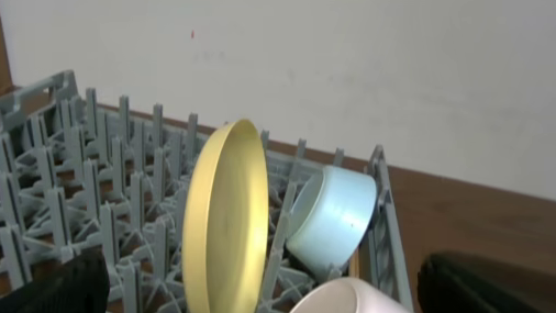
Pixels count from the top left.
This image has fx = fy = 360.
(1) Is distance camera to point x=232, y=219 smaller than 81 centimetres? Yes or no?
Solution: yes
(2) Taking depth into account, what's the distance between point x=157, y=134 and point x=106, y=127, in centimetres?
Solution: 7.8 centimetres
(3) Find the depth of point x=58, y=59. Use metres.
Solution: 0.642 metres
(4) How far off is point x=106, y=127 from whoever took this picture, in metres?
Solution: 0.525 metres
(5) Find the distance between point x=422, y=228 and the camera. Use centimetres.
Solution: 53.1 centimetres
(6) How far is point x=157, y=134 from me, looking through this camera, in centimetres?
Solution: 53.0 centimetres
